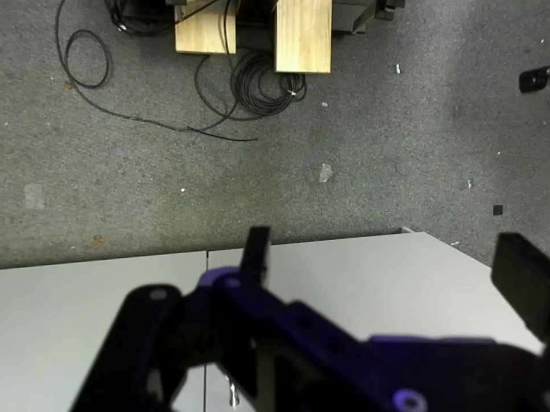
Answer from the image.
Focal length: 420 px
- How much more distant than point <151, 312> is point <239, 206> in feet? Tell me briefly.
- The gap is 3.8 ft.
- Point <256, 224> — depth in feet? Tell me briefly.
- Maybe 4.2 ft.
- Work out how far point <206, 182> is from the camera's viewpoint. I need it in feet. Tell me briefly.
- I'd estimate 4.0 ft.
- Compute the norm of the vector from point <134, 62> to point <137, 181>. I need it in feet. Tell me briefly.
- About 1.0 ft.
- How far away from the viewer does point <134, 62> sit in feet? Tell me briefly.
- Estimated at 3.6 ft.
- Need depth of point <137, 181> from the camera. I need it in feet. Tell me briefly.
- 3.8 ft, roughly.
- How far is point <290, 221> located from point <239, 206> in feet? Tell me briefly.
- Approximately 0.6 ft.
